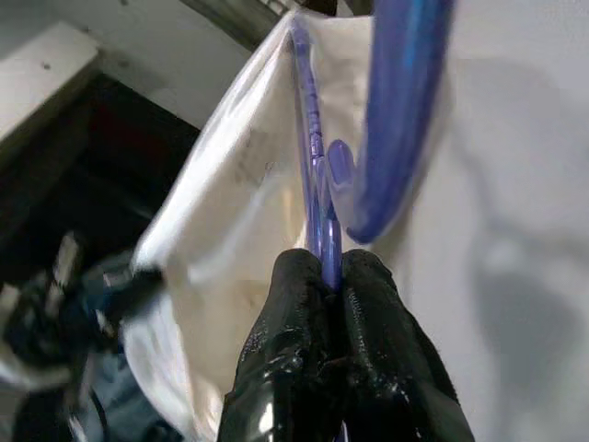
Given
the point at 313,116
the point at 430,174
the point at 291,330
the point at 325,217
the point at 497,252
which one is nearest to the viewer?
the point at 291,330

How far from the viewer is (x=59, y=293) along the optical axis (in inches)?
11.27

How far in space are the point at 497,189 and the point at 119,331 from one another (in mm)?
275

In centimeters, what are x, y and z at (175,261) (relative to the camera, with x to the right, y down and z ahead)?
(-7.1, 2.7, 22.6)

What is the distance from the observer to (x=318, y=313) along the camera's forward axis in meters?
0.07

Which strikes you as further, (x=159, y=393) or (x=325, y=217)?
(x=159, y=393)

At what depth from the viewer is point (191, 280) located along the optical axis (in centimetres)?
23.5

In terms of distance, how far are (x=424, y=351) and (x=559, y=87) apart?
7.90 inches

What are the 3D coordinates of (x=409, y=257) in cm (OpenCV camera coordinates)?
(7.5, 2.5, 23.4)

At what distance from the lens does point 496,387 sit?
15.4cm

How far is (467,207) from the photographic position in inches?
8.34

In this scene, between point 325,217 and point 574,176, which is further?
point 574,176

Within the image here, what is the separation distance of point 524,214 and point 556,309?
0.05 metres

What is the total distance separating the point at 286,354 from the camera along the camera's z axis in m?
0.06

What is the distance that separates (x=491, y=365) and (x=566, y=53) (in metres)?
0.17

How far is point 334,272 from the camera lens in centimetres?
8.5

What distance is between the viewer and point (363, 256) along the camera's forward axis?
0.290ft

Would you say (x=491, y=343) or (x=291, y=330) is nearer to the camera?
(x=291, y=330)

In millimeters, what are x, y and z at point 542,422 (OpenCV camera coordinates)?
(93, 76, 135)

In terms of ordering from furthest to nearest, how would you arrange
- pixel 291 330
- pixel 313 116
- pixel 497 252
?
pixel 497 252
pixel 313 116
pixel 291 330

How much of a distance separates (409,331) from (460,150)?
0.666 ft

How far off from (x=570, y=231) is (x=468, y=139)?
9.7 cm

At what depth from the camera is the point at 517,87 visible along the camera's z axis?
0.22 meters
